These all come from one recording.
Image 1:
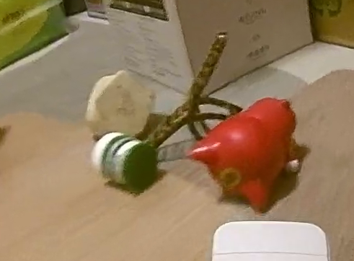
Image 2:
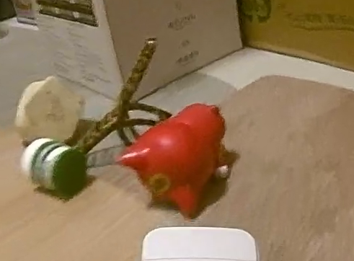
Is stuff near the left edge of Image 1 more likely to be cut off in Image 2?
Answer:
Yes.
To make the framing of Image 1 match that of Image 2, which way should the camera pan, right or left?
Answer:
Right.
